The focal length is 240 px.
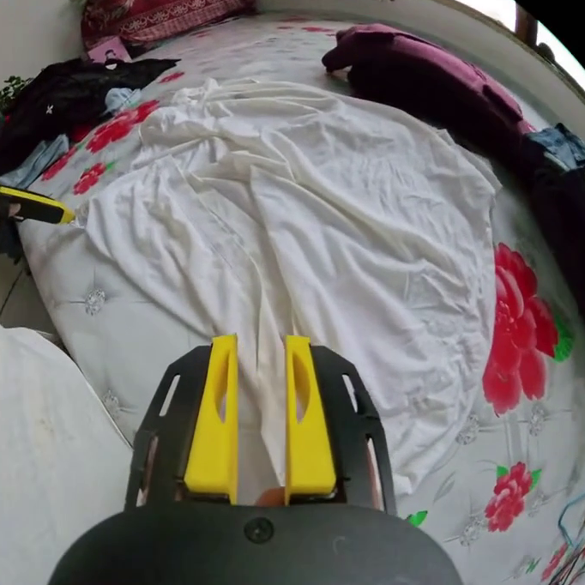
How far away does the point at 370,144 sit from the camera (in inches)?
14.61

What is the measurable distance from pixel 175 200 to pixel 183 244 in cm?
9.1

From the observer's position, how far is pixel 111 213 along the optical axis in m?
0.316

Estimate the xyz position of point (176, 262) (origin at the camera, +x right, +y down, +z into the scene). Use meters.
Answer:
(-0.142, -0.043, 0.279)

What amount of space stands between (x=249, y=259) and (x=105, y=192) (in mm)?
327

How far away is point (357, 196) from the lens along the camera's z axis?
0.316 meters

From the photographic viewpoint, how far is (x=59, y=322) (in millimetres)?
260

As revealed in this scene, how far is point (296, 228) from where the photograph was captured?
28.9 centimetres

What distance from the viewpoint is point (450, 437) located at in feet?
0.670

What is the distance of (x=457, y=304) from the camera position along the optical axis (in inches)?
10.14

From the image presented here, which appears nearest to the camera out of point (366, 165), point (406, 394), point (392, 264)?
point (406, 394)

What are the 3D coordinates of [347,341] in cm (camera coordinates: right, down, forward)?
(5.5, 4.6, 23.2)

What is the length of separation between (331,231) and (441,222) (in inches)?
6.62

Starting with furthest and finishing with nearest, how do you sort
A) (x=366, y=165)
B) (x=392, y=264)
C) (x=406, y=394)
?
(x=366, y=165)
(x=392, y=264)
(x=406, y=394)

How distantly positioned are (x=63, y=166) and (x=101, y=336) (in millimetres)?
617

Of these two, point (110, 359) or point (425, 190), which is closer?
point (110, 359)

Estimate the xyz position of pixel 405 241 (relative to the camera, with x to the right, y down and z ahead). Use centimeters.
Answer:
(13.9, -6.6, 28.6)

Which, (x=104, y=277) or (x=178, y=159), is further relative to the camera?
(x=178, y=159)

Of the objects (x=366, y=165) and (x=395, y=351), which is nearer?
(x=395, y=351)

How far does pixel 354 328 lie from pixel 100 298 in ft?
1.064

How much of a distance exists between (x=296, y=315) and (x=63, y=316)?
351mm

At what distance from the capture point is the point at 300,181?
327mm

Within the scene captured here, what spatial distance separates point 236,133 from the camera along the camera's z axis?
38.6 cm
